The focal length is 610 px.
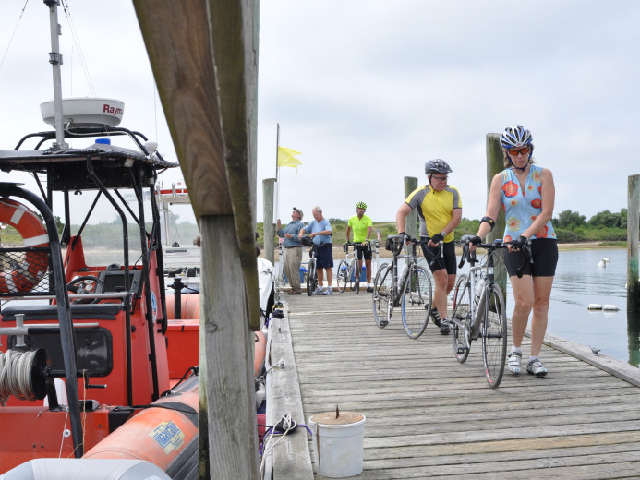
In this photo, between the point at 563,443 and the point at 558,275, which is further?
the point at 558,275

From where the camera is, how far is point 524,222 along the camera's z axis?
176 inches

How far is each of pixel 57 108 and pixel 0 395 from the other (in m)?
2.03

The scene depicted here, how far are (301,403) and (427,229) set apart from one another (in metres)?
2.89

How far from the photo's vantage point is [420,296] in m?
6.74

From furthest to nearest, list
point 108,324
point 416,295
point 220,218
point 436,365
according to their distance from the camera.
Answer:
point 416,295 → point 436,365 → point 108,324 → point 220,218

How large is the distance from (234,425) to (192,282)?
8.09 m

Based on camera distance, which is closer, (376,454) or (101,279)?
(376,454)

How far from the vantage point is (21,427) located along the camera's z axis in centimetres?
354

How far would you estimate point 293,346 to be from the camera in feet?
20.4

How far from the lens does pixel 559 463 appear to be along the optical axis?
293 centimetres

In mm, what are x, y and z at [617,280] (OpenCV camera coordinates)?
(14544, 1966, 29499)

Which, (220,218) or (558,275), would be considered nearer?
(220,218)

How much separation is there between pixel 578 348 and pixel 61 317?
170 inches

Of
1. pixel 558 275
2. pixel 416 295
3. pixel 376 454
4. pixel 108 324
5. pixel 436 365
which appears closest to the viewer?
pixel 376 454

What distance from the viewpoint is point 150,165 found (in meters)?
4.27

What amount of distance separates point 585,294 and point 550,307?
446cm

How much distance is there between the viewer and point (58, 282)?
2.99 m

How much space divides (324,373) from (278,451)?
5.98 ft

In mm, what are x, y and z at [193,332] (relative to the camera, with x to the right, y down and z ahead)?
(-1117, 820, 5391)

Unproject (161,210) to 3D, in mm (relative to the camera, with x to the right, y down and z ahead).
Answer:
(-3401, -623, 13093)

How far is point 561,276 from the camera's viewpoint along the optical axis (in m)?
33.1

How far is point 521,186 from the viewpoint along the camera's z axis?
4.49 metres
